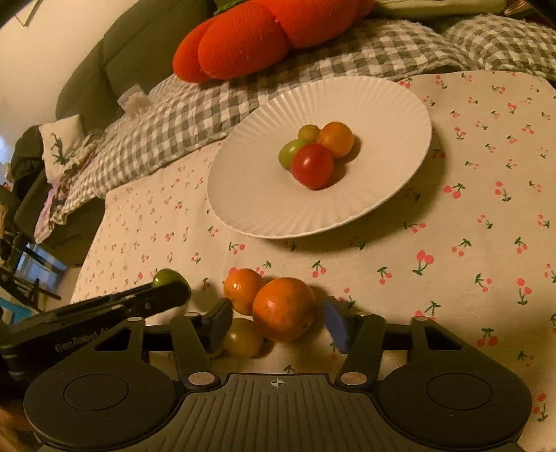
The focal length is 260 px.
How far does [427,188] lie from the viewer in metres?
0.180

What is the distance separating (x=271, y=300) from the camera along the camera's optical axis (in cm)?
15.5

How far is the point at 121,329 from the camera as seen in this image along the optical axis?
0.077m

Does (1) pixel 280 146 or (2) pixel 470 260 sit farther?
(1) pixel 280 146

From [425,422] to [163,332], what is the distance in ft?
0.275

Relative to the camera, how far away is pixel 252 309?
0.540ft

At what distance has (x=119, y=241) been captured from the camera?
36.9 centimetres

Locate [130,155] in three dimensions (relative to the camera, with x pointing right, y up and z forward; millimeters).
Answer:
(-291, 167, 431)

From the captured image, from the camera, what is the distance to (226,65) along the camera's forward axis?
0.938ft

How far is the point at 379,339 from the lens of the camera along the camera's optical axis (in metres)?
0.076

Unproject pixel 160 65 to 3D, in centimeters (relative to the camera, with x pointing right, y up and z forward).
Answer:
(-43.5, 64.6, 72.2)

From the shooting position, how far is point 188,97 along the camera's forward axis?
0.384 m

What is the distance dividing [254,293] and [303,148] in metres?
0.125

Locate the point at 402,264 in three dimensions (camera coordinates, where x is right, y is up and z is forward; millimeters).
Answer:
(84, -16, 161)

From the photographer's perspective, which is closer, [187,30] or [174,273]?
[174,273]

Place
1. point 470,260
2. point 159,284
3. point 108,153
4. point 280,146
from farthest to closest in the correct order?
1. point 108,153
2. point 280,146
3. point 159,284
4. point 470,260

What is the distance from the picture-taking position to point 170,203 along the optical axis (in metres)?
0.347

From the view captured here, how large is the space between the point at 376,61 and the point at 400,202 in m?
0.209

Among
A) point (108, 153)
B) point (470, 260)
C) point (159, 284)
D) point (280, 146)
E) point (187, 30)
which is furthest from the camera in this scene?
point (187, 30)

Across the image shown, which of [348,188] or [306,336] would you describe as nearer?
[306,336]

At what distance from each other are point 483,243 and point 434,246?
38mm

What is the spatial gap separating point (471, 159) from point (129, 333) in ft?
0.859

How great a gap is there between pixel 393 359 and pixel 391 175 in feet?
0.392
